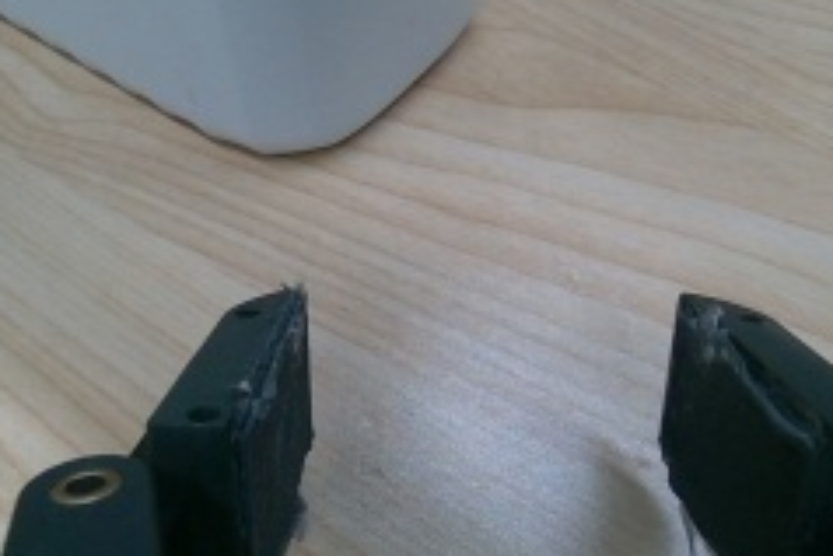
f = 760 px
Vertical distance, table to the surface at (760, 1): 0.00m.
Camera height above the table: 0.11m.
